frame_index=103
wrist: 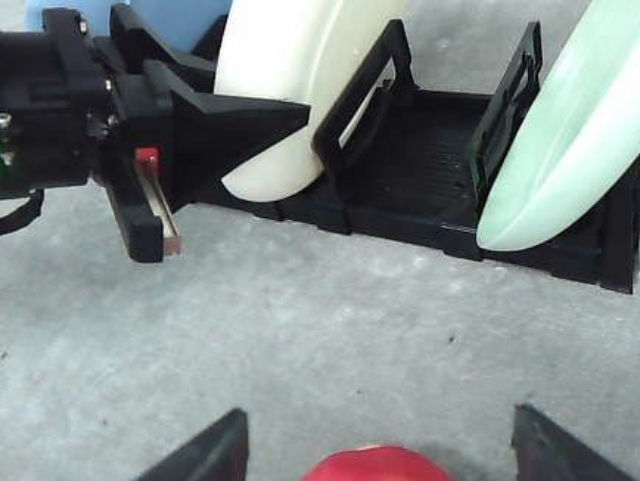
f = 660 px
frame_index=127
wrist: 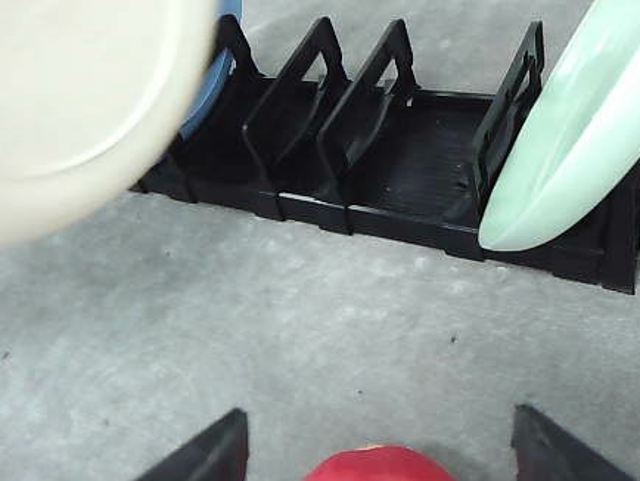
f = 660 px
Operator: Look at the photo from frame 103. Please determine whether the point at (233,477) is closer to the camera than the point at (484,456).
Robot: Yes.
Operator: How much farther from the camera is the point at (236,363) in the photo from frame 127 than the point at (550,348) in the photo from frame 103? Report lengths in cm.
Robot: 6.5
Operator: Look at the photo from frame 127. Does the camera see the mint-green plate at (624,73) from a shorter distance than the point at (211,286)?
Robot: Yes.
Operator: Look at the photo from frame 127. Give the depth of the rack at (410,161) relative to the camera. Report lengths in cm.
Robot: 42.3
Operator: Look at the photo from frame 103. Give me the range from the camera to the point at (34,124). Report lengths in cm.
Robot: 27.5
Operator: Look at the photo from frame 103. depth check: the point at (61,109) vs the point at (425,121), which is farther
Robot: point at (425,121)
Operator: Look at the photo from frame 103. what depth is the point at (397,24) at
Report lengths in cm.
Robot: 40.1
